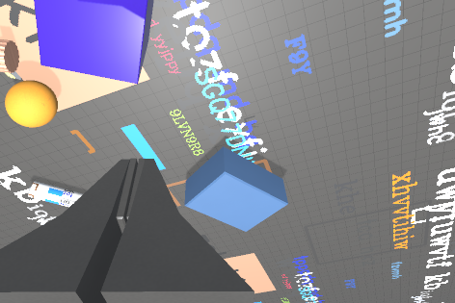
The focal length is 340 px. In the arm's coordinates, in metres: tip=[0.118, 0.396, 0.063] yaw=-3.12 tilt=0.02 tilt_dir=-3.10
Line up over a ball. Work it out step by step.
Ball: at (31, 103)
Going straight down, the gripper lands at: (166, 26)
Gap right in the image ~ -0.085 m
Gap up in the image ~ -0.034 m
Image right, in the arm's axes = (cos(yaw), sin(yaw)) = (cos(-3.12), sin(-3.12)) = (-1.000, -0.022)
Image up, in the arm's axes = (-sin(yaw), cos(yaw)) = (0.022, -1.000)
Move = gap right * image right + gap up * image up = -0.085 * (-1.000, -0.022) + (-0.034) * (0.022, -1.000) = (0.084, 0.036) m
Target = tip + move = (0.118, 0.396) + (0.084, 0.036) = (0.202, 0.432) m
Distance to move = sqrt(0.084**2 + 0.036**2) = 0.091 m
Lined up before the move (within 0.02 m)? 0.091 >= 0.02, so no
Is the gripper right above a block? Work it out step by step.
Block: at (94, 20)
Going straight down, the gripper lands at: (166, 26)
Gap right in the image ~ -0.025 m
Gap up in the image ~ 0.026 m
Image right, in the arm's axes = (cos(yaw), sin(yaw)) = (cos(-3.12), sin(-3.12)) = (-1.000, -0.022)
Image up, in the arm's axes = (-sin(yaw), cos(yaw)) = (0.022, -1.000)
Move = gap right * image right + gap up * image up = -0.025 * (-1.000, -0.022) + 0.026 * (0.022, -1.000) = (0.026, -0.025) m
Target = tip + move = (0.118, 0.396) + (0.026, -0.025) = (0.144, 0.371) m
Distance to move = sqrt(0.026**2 + (-0.025)**2) = 0.036 m
Lined up (within 0.02 m)? 0.036 >= 0.02, so no
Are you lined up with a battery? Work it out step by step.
Battery: at (53, 193)
Going straight down, the gripper lands at: (166, 26)
Gap right in the image ~ -0.113 m
Gap up in the image ~ -0.143 m
Image right, in the arm's axes = (cos(yaw), sin(yaw)) = (cos(-3.12), sin(-3.12)) = (-1.000, -0.022)
Image up, in the arm's axes = (-sin(yaw), cos(yaw)) = (0.022, -1.000)
Move = gap right * image right + gap up * image up = -0.113 * (-1.000, -0.022) + (-0.143) * (0.022, -1.000) = (0.110, 0.145) m
Target = tip + move = (0.118, 0.396) + (0.110, 0.145) = (0.228, 0.541) m
Distance to move = sqrt(0.110**2 + 0.145**2) = 0.182 m
Lined up (within 0.02 m)? 0.182 >= 0.02, so no
